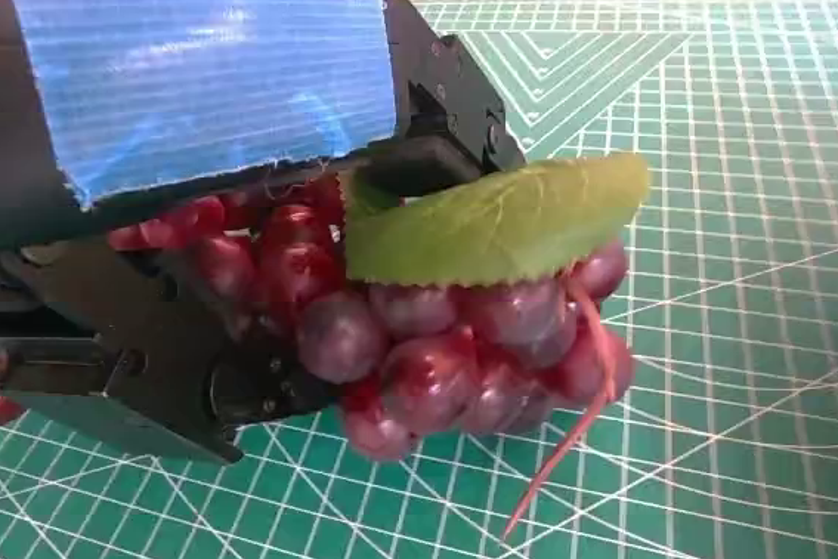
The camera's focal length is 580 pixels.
From end to end, how long is the red berry-like blob at column 414, row 312? (in inches) Answer: I'd guess 0.6 inches.
Where along the depth axis is the red berry-like blob at column 414, row 312, counting from the camera? (in inches) Answer: Estimated at 4.1 inches.
